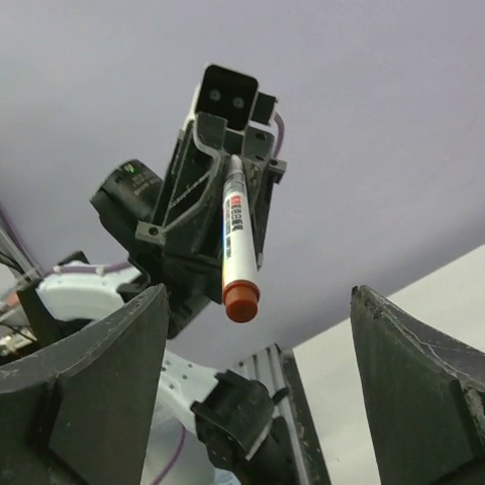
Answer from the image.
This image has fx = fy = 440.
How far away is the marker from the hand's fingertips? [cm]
The marker is 3.4 centimetres away.

